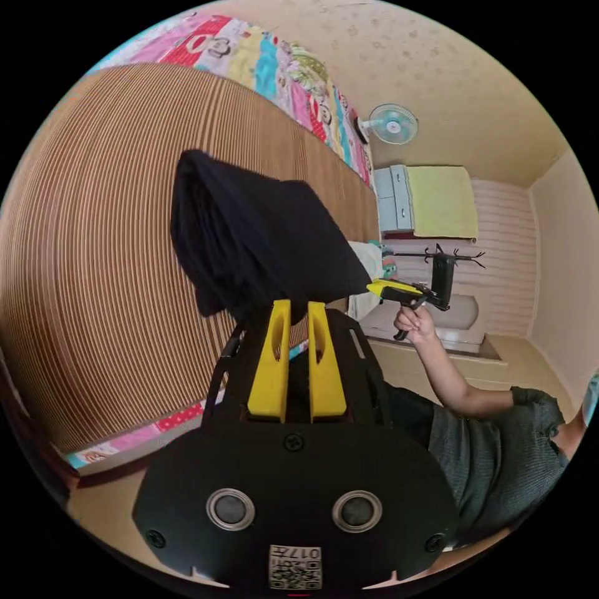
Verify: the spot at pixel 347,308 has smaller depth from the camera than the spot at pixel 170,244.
No.
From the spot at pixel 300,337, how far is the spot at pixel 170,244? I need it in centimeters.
37.8 cm.
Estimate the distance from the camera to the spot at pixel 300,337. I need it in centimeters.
48.2 cm.
